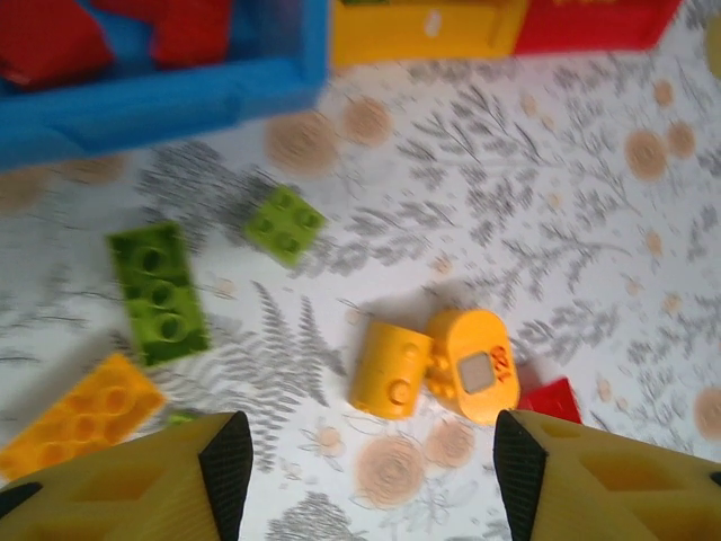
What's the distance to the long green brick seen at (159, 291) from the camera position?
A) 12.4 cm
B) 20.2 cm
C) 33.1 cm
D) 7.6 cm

B

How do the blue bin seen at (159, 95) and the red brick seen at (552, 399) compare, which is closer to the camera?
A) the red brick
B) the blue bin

B

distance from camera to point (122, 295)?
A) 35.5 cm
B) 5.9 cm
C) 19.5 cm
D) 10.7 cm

C

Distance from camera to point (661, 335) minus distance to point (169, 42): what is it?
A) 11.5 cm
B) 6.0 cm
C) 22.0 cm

A

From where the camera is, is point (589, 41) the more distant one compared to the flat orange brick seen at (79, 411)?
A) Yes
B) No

A

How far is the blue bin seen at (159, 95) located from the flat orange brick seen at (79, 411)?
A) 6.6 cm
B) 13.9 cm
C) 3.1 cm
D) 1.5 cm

B

